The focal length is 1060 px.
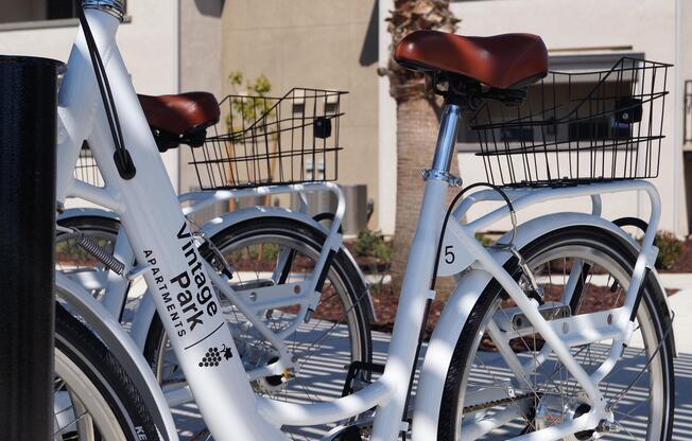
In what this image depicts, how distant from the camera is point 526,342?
3.14 metres

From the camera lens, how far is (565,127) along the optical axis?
42.6ft

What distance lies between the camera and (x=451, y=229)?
109 inches

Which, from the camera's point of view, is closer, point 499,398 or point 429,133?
point 499,398

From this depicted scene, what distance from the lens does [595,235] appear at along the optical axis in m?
3.10

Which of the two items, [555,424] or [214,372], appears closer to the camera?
[214,372]

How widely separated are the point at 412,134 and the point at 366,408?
518cm

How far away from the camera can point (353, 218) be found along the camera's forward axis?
15258mm

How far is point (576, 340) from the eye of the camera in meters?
3.02

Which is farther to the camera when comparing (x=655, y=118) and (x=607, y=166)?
(x=655, y=118)

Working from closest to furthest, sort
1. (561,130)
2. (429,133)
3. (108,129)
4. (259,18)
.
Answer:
(108,129) < (429,133) < (561,130) < (259,18)

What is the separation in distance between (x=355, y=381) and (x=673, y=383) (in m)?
1.07

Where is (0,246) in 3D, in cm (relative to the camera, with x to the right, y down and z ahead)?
(-54, 4, 166)

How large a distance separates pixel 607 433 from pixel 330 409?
0.93m

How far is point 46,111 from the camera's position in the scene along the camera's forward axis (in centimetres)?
173

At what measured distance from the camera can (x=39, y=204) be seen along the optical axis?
1.71 metres

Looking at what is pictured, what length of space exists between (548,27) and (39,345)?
13.3 metres

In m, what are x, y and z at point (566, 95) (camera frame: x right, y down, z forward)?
(2.85, -1.62, 13.78)

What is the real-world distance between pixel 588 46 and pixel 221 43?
237 inches

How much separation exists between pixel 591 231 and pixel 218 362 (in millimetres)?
1303

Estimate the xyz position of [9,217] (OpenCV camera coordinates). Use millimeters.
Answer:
(-529, -4, 1670)

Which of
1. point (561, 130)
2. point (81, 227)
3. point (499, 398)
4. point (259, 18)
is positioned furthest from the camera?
point (259, 18)

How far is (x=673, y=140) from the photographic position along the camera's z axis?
548 inches
